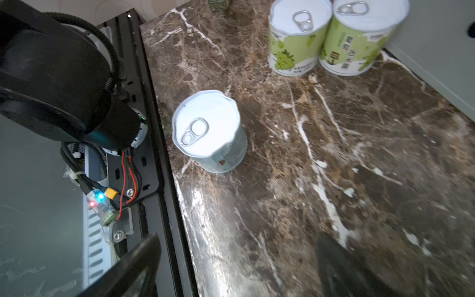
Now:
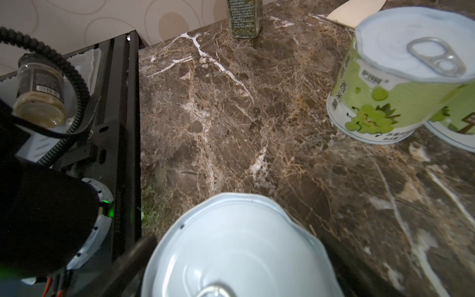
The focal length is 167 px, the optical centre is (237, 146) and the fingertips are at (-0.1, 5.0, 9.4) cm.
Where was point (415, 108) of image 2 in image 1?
[297, 50]
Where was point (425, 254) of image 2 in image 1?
[301, 124]
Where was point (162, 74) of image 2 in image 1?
[161, 43]
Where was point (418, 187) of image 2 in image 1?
[307, 95]
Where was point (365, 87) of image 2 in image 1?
[275, 41]
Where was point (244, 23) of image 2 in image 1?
[217, 0]
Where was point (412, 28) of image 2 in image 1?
[296, 5]
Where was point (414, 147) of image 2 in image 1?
[311, 76]
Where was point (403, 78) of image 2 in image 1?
[285, 34]
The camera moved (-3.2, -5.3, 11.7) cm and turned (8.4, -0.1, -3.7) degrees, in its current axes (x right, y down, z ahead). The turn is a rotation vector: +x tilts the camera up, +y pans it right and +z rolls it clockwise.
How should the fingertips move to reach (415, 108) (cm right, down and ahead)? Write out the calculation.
Same point in image 1: (297, 50)
Lens distortion: small
Corrected for the turn = (297, 50) rotated by (-8.4, 0.1, 3.7) degrees = (298, 84)
Parallax in x = 298 - 415 = -117 px
Pixels from centre = 298 - 237 = 61 px
Depth = (focal length · move right - pixels from centre · move ahead) / parallax = (167 · (-3.2) - 61 · 11.7) / (-117) = (-534.4 - 713.7) / (-117) = -1248.1 / (-117) = 10.7 cm
Right of the camera ≈ 11.5 cm
Down from the camera ≈ -2.3 cm
From the fingertips = (right, down, depth) - fingertips = (11.5, -2.3, 10.7) - (-0.1, 5.0, 9.4) = (11.6, -7.3, 1.3) cm
Between the fingers? no
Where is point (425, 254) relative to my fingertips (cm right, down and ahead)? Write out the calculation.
Same point in image 1: (301, 124)
Lens distortion: small
Corrected for the turn = (301, 124) rotated by (-8.4, 0.1, 3.7) degrees = (301, 153)
Parallax in x = 301 - 425 = -124 px
Pixels from centre = 301 - 237 = 64 px
Depth = (focal length · move right - pixels from centre · move ahead) / parallax = (167 · (-3.2) - 64 · 11.7) / (-124) = (-534.4 - 748.8) / (-124) = -1283.2 / (-124) = 10.3 cm
Right of the camera ≈ 11.7 cm
Down from the camera ≈ 6.3 cm
From the fingertips = (right, down, depth) - fingertips = (11.7, 6.3, 10.3) - (-0.1, 5.0, 9.4) = (11.8, 1.3, 0.9) cm
Between the fingers? no
